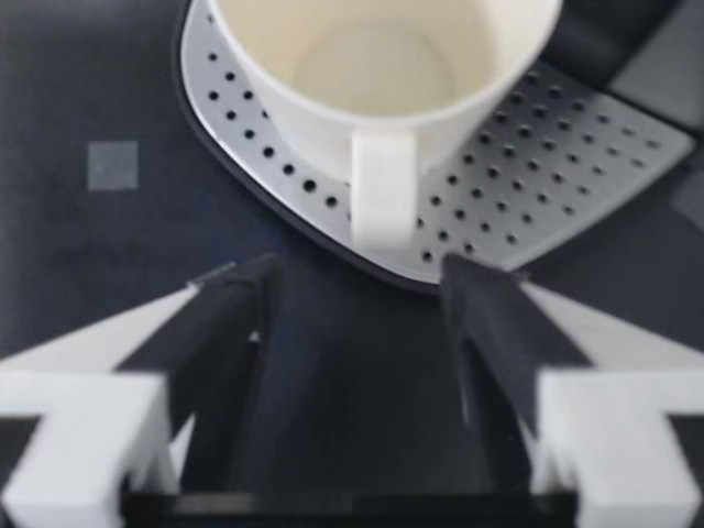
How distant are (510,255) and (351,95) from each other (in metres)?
0.075

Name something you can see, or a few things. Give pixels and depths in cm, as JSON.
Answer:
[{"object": "cup handle", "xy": [380, 198], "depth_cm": 16.1}]

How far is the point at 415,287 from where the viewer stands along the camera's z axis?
226 mm

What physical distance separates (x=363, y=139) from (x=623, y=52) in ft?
0.347

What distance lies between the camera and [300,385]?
257 millimetres

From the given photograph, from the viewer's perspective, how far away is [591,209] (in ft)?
0.760

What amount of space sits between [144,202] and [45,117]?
0.170 ft

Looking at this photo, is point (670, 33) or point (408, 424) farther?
point (408, 424)

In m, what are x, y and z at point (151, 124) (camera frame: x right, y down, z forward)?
(-0.076, -0.057, 0.269)

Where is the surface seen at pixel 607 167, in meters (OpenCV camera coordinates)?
(0.086, -0.036, 0.234)

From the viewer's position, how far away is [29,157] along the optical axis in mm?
266

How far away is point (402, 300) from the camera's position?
262 mm

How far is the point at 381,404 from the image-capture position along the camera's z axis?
25.7 cm

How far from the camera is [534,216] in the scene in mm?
232

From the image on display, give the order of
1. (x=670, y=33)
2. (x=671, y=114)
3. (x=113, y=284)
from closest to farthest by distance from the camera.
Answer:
(x=670, y=33) < (x=671, y=114) < (x=113, y=284)

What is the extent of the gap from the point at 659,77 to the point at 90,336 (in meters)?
0.195

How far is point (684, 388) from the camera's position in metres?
0.065

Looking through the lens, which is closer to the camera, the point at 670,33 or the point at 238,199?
the point at 670,33
